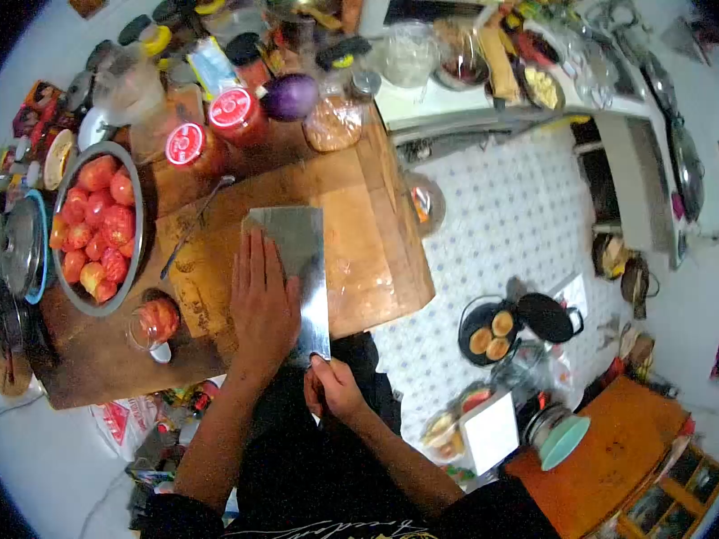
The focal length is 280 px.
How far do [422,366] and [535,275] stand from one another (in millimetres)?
762

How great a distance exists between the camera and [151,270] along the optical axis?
433mm

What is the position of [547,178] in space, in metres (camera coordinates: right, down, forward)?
(1.020, -0.506, 1.195)

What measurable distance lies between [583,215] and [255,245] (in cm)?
175.4

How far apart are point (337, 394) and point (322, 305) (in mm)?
126

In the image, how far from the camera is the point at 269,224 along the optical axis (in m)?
0.335

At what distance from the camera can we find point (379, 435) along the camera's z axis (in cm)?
35.3

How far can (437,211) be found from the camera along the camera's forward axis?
102.6 cm

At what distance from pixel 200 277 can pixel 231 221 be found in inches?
4.58

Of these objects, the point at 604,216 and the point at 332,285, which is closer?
the point at 332,285

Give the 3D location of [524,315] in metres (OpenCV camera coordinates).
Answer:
(0.844, 0.233, 1.224)

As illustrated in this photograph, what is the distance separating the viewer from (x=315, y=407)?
0.355m

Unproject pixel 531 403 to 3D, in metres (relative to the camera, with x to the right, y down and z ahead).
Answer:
(0.921, 0.719, 1.146)

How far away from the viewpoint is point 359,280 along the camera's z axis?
469 millimetres

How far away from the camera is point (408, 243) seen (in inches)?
19.48

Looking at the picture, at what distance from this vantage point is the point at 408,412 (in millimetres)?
1291

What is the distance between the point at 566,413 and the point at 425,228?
1250mm

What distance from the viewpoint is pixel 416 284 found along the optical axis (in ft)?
1.664

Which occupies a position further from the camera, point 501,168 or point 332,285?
point 501,168

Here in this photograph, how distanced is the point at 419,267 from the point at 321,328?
231 millimetres
